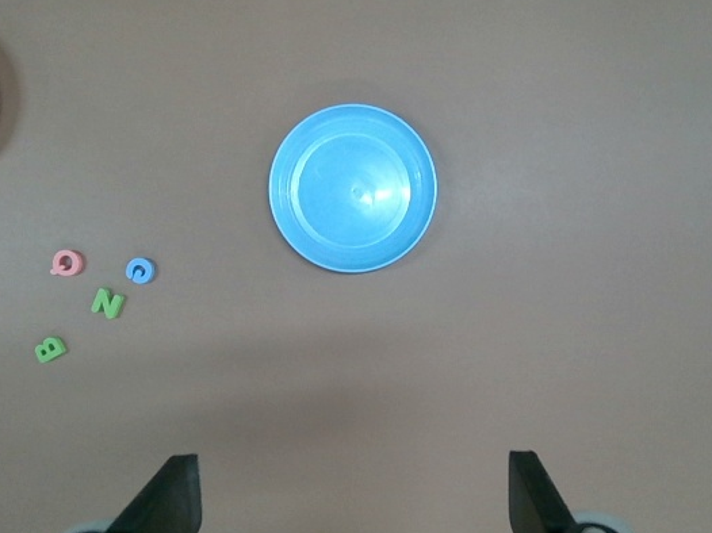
Give a pixel on the blue plate, and its distance along the optical axis in cm.

column 353, row 190, 63.6 centimetres

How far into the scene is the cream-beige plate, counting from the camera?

cream-beige plate not visible

What's the distance to pixel column 441, row 267 from the camera position?

63.4 centimetres

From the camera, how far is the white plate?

white plate not visible

